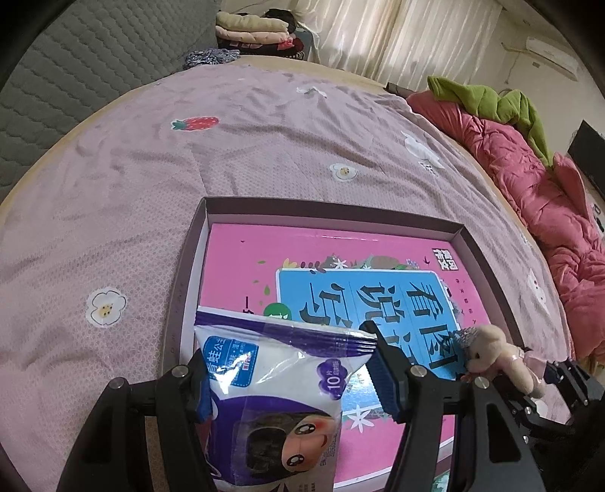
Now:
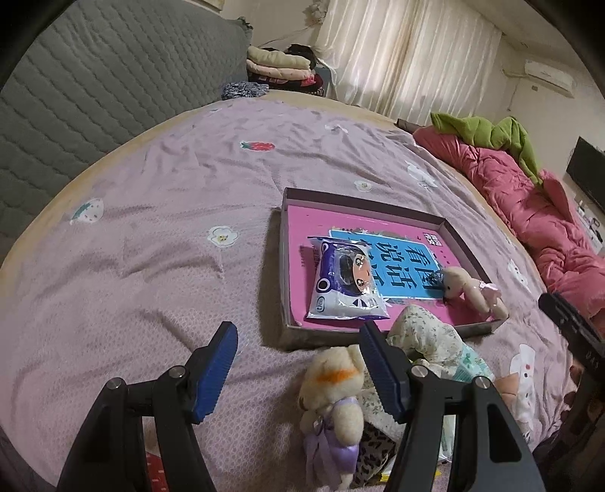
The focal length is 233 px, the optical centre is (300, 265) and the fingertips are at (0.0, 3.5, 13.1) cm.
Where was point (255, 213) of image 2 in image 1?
[159, 249]
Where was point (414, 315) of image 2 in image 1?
out of view
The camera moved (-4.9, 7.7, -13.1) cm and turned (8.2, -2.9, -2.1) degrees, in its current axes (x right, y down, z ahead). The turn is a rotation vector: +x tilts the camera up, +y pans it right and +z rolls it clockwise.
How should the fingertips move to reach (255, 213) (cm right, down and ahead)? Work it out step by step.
In image 1: (159, 249)
Lens distortion: too large to triangulate
Depth ≈ 30.2 cm
Right of the camera ≈ -6.0 cm
Down from the camera ≈ -6.9 cm
Offset = (right, down, depth) − fingertips = (-6.0, -6.9, 30.2) − (0.0, 3.5, 13.1) = (-6.0, -10.4, 17.1) cm
Between the fingers? no
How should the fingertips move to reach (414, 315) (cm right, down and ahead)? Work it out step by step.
In image 1: out of view, so can't triangulate
Depth ≈ 15.2 cm
Right of the camera ≈ 8.4 cm
Down from the camera ≈ 3.7 cm
Offset = (right, down, depth) − fingertips = (8.4, 3.7, 15.2) − (0.0, 3.5, 13.1) = (8.4, 0.2, 2.1) cm
Between the fingers? no
